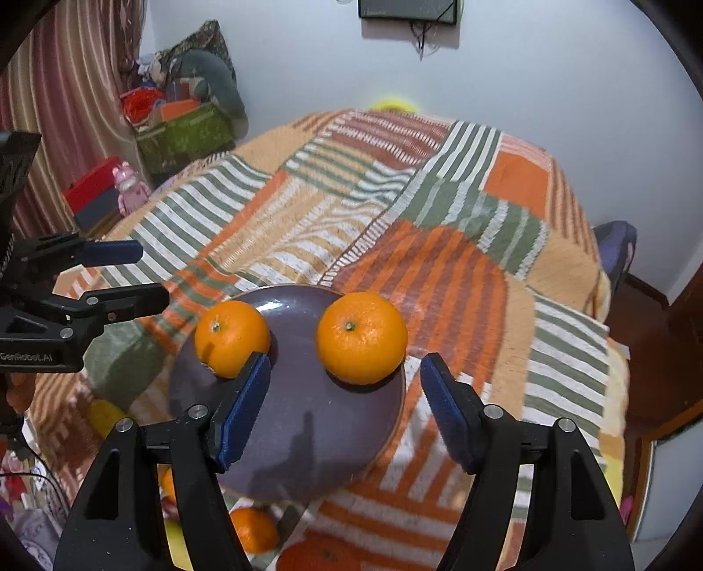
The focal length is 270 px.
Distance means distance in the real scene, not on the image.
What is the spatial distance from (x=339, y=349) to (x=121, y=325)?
257mm

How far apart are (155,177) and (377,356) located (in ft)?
5.724

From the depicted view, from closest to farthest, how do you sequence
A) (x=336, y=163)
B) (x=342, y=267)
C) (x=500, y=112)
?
(x=342, y=267), (x=336, y=163), (x=500, y=112)

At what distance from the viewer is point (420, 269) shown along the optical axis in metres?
0.285

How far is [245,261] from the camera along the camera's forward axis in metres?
0.310

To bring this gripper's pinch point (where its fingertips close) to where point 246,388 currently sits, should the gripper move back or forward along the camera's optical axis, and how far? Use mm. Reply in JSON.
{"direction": "back", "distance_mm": 42}

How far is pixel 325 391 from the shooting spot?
0.668 feet

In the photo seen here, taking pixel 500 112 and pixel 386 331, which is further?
pixel 500 112

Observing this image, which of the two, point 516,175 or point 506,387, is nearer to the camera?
point 506,387

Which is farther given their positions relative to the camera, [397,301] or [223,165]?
[223,165]

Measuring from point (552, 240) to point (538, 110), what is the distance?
96.3 centimetres

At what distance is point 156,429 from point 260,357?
5.4cm

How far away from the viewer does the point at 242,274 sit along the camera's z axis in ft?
0.907

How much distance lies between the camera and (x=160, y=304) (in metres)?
0.129

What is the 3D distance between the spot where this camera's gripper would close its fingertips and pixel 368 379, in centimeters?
6.2

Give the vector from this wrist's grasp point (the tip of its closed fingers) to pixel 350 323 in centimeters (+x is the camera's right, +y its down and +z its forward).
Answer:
(0.3, -1.5, 5.4)

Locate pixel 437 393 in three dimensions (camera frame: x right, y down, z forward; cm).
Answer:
(3.4, 3.7, 8.9)

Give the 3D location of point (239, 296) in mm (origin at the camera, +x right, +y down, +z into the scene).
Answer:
(-103, 5, 254)

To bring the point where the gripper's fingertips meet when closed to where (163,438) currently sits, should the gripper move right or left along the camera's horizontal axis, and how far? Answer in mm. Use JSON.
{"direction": "left", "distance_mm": 56}

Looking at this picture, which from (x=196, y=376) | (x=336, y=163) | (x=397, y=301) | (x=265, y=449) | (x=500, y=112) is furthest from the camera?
(x=500, y=112)

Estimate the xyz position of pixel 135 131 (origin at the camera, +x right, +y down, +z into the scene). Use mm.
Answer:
(-1200, -921, 1013)

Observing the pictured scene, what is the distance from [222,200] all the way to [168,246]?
10.7cm

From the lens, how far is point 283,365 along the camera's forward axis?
21.8cm

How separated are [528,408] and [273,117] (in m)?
1.610

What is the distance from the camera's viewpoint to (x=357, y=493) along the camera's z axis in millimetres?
149

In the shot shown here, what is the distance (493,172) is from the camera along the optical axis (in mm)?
379

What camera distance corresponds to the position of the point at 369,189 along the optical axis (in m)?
0.389
